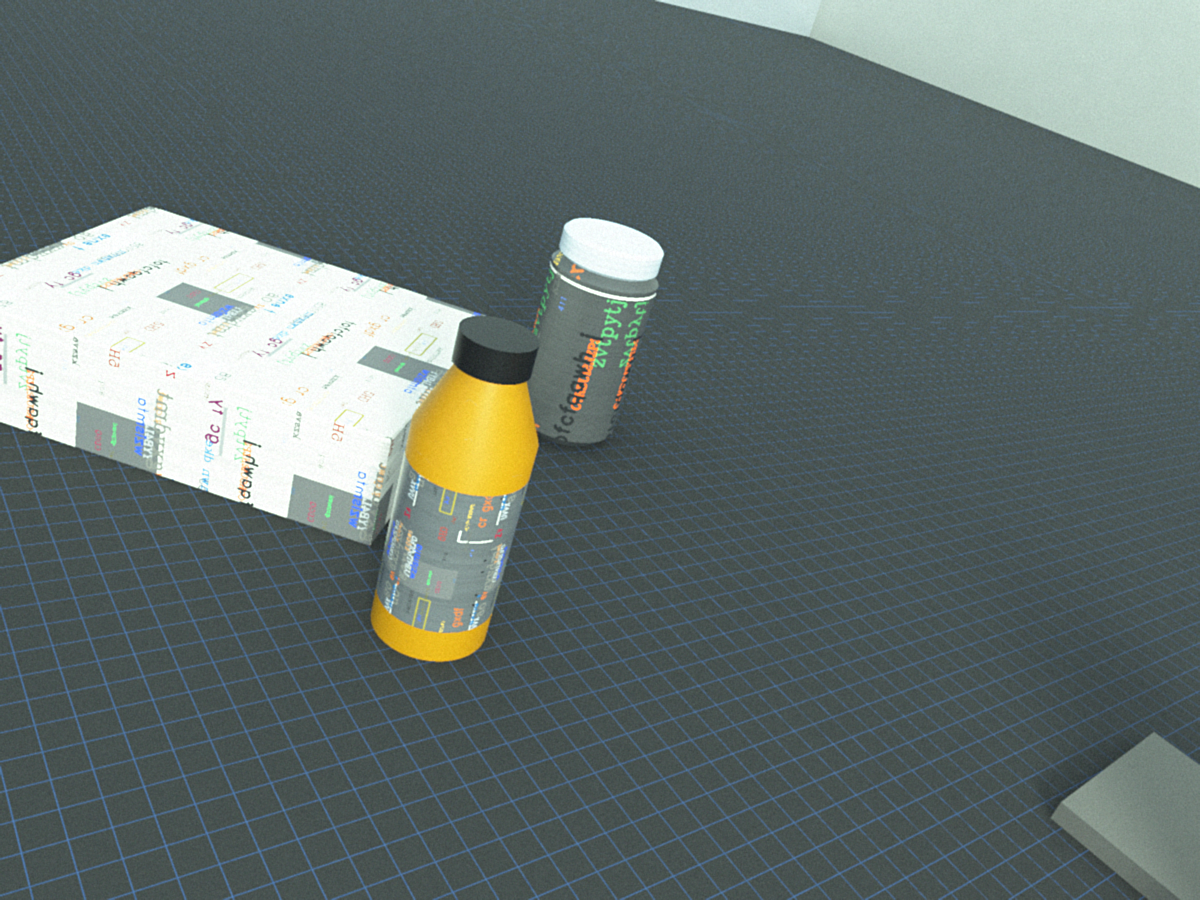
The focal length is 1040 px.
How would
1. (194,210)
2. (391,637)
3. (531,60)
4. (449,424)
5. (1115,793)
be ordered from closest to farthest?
(449,424) → (391,637) → (1115,793) → (194,210) → (531,60)

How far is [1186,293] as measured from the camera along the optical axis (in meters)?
1.550

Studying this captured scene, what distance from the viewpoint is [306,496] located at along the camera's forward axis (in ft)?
1.533

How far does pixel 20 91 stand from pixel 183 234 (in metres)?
0.461

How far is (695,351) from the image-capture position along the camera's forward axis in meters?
0.797

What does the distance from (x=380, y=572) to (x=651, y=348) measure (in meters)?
0.400

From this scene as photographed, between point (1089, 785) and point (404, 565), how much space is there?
306 mm

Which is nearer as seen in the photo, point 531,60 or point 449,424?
point 449,424

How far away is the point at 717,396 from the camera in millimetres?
732

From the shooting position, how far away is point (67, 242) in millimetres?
531

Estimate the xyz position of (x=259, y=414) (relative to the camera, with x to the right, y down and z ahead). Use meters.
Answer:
(-0.148, -0.015, 0.453)

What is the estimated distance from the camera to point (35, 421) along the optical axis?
1.560ft

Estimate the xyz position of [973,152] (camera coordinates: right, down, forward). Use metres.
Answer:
(0.838, -0.667, 2.334)

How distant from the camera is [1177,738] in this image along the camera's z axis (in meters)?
0.515

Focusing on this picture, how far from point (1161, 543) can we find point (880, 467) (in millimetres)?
206

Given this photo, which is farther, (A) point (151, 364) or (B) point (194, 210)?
(B) point (194, 210)

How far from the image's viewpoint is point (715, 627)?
0.491 m
